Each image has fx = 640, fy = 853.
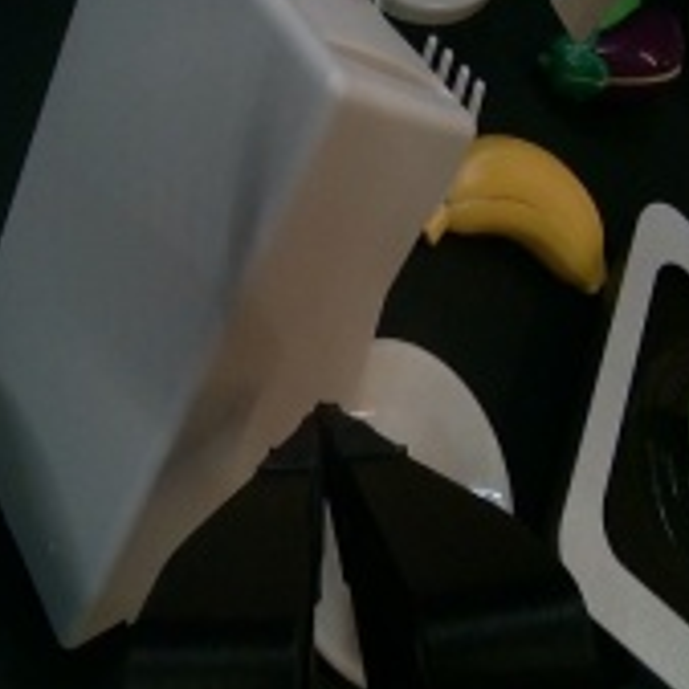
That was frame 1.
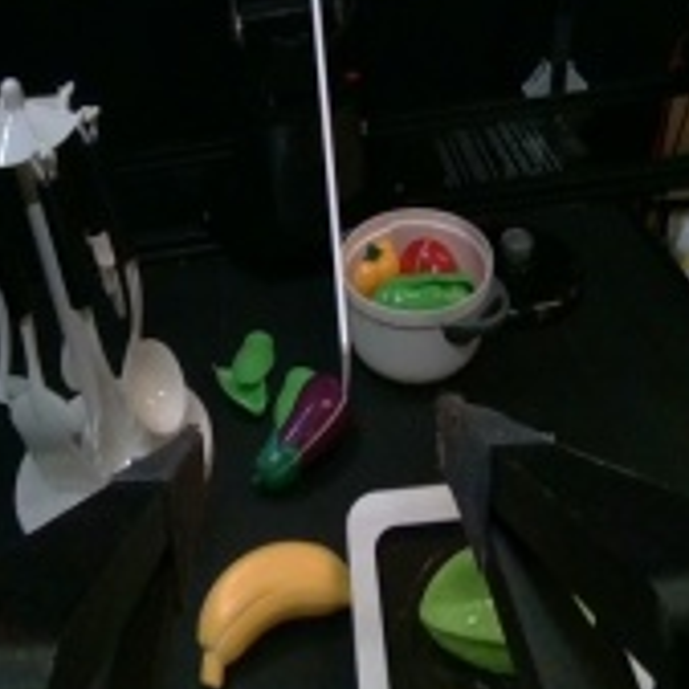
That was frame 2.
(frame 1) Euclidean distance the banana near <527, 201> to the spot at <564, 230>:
1.9 centimeters
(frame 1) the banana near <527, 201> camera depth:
27.0 centimeters
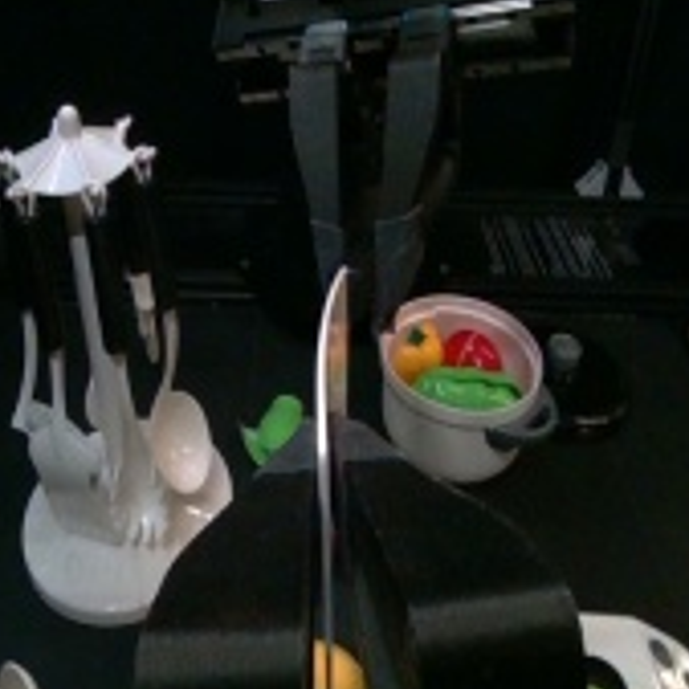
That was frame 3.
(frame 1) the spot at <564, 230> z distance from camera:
27.4 centimeters
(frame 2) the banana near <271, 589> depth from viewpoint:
33.5 centimeters
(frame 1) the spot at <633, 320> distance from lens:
26.3 centimeters
